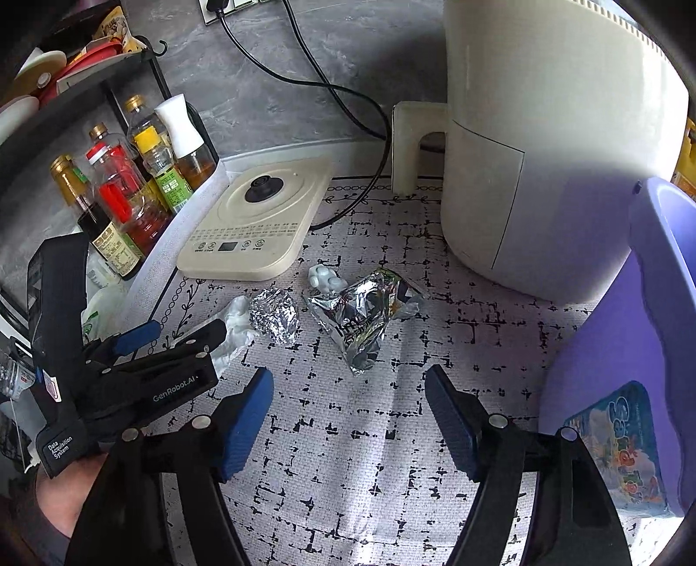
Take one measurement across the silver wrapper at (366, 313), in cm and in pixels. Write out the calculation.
True span ≈ 7.3 cm
Edges: (331, 338), (409, 284)
Span in pixels = √((409 − 331)² + (338 − 284)²) = 95 px
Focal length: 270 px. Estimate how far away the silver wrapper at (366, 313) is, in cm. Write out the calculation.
Depth = focal length × true span / span in pixels = 270 × 7.3 / 95 = 20.7 cm
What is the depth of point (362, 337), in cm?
19.6
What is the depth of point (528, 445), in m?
0.062
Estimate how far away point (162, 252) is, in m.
0.311
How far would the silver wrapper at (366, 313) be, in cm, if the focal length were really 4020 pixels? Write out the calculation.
Depth = focal length × true span / span in pixels = 4020 × 7.3 / 95 = 308.9 cm
